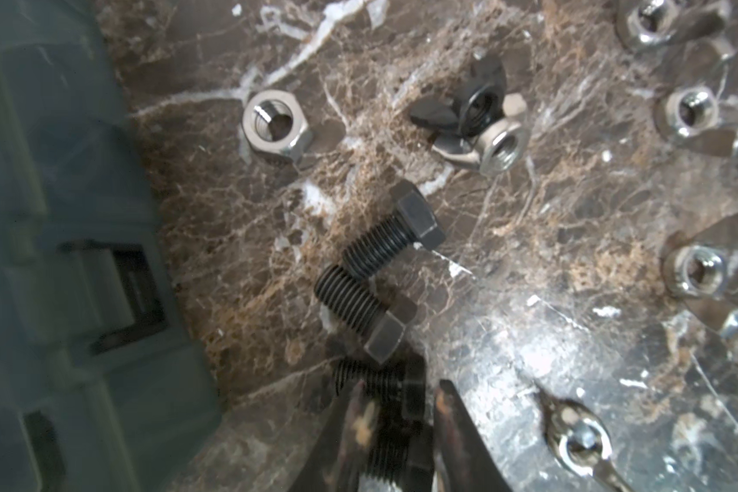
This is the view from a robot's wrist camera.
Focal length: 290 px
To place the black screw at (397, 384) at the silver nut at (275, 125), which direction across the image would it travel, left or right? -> left
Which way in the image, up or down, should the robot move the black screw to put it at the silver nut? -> up
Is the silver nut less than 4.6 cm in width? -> Yes.
